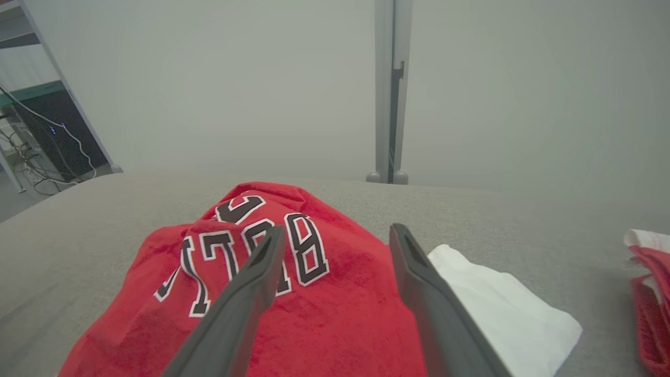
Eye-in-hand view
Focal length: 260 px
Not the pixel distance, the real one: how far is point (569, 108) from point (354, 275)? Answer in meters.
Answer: 0.612m
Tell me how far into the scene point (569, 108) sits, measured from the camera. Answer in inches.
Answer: 20.0in
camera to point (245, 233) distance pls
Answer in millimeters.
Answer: 199mm
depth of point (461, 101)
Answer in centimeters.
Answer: 56.0cm
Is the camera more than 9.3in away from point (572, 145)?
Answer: yes
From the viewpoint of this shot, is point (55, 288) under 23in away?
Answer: yes
